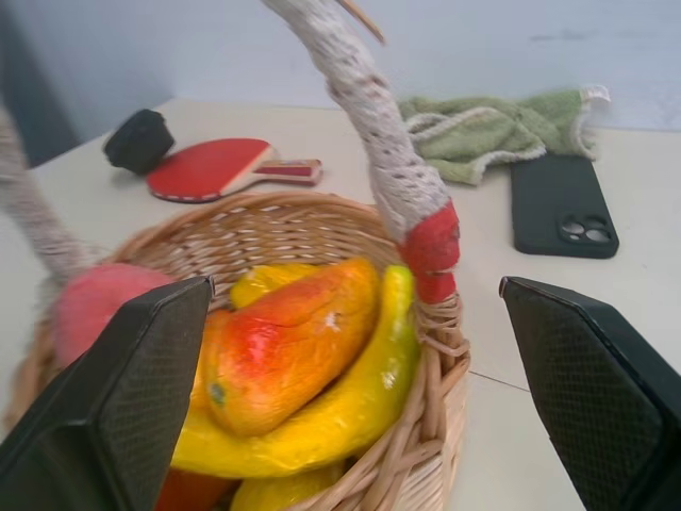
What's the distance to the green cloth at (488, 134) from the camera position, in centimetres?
41.5 cm
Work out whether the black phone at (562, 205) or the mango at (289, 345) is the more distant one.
The black phone
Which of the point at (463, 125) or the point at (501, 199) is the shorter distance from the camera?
The point at (501, 199)
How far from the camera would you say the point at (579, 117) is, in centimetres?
41.1 cm
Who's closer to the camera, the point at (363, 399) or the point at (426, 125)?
The point at (363, 399)
